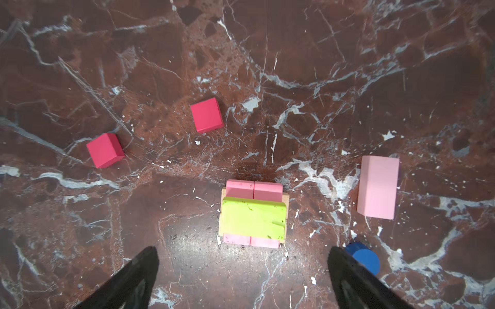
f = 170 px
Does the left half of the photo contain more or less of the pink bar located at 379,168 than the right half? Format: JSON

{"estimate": "less"}

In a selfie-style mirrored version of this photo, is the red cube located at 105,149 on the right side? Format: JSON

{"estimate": "yes"}

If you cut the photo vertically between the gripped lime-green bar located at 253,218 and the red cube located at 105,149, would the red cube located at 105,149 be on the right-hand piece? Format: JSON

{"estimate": "no"}

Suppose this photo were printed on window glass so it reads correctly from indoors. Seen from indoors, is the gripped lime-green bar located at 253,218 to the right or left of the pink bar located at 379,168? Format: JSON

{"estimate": "left"}

